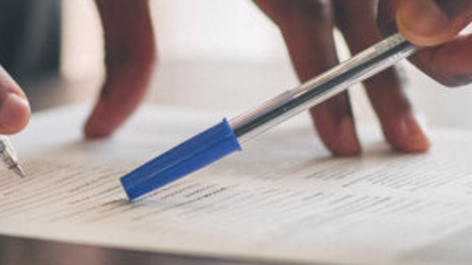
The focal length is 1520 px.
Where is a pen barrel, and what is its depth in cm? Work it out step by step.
Position in the image: (324, 86)
Endpoints: (234, 132), (410, 42)
Size in the image = sqrt((410 - 234)^2 + (132 - 42)^2) = 198 px
Real size: about 5.8 cm
Depth = focal length * real size / size in the image = 1520 * 5.8 / 198 = 44.5 cm
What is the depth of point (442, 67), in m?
0.459
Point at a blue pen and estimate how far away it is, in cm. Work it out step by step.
Position in the image: (261, 119)
Endpoints: (124, 189), (410, 43)
Size in the image = sqrt((410 - 124)^2 + (189 - 43)^2) = 321 px
Real size: about 9.3 cm
Depth = focal length * real size / size in the image = 1520 * 9.3 / 321 = 44.0 cm
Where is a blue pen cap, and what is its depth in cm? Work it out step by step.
Position in the image: (181, 161)
Endpoints: (124, 189), (234, 134)
Size in the image = sqrt((234 - 124)^2 + (189 - 134)^2) = 123 px
Real size: about 3.5 cm
Depth = focal length * real size / size in the image = 1520 * 3.5 / 123 = 43.3 cm
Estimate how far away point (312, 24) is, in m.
0.501
